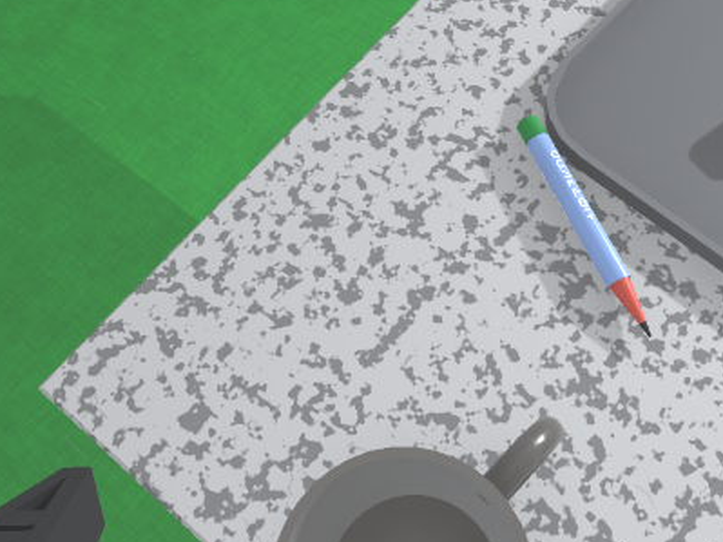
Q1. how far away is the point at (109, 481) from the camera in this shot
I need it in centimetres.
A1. 98.7 centimetres.

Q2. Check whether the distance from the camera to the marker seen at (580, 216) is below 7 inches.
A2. Nope.

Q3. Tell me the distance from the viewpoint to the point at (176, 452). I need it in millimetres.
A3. 336 millimetres.

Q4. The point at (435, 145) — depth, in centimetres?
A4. 38.0 centimetres.

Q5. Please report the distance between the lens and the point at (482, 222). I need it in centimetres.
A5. 36.2 centimetres.

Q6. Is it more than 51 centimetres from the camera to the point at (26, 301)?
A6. Yep.

